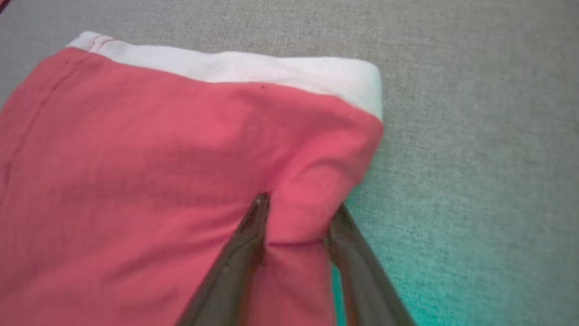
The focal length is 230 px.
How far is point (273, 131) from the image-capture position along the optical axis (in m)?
0.10

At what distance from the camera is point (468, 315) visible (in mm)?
78

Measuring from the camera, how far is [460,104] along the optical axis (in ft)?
0.34

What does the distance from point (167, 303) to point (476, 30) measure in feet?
0.64

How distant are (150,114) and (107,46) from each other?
0.195 feet

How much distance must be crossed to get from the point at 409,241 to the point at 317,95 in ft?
0.23

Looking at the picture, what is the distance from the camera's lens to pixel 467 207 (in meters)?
0.09

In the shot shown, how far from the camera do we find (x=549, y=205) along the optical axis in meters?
0.08

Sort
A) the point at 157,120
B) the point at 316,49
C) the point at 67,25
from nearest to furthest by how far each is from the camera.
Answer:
the point at 157,120 < the point at 316,49 < the point at 67,25

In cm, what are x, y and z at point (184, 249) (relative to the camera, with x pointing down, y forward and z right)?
(3.8, 9.8, -4.6)

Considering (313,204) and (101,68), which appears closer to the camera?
(313,204)

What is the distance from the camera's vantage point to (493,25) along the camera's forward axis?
4.62 inches

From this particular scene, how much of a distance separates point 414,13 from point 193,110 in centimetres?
12.8

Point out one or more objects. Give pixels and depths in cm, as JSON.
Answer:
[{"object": "fabric", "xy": [156, 171], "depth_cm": 10.2}]

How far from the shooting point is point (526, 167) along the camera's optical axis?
0.09 m

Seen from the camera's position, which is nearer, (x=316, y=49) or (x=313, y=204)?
(x=313, y=204)

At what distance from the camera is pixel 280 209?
0.09 metres

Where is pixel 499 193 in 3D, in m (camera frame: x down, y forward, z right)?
(0.012, 0.089, 0.085)
